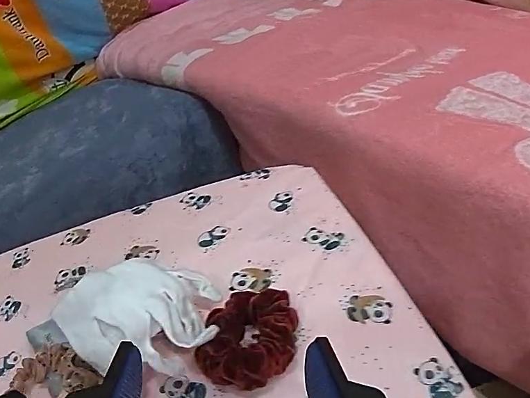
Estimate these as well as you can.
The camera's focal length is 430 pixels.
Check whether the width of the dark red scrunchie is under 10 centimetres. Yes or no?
yes

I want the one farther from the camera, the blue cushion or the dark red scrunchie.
the blue cushion

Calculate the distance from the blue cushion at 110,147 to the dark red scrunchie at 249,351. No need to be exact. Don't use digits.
forty-nine centimetres

